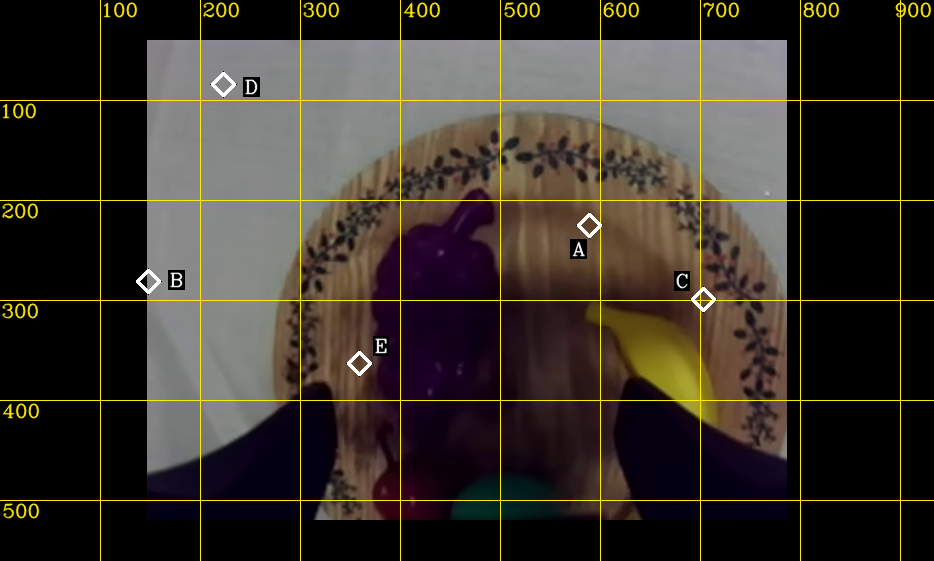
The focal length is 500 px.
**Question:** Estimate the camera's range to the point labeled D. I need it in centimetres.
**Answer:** It's about 34.4 centimeters away.

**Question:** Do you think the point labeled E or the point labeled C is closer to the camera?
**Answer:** the point labeled C

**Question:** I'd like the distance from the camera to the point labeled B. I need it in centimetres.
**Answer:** I'd say 37.6 centimeters.

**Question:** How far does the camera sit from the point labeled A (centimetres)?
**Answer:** It's 27.1 centimeters away.

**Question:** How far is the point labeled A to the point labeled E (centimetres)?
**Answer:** My estimate is 16.7 centimeters.

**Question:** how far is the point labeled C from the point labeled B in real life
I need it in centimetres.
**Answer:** It's about 43.4 centimeters.

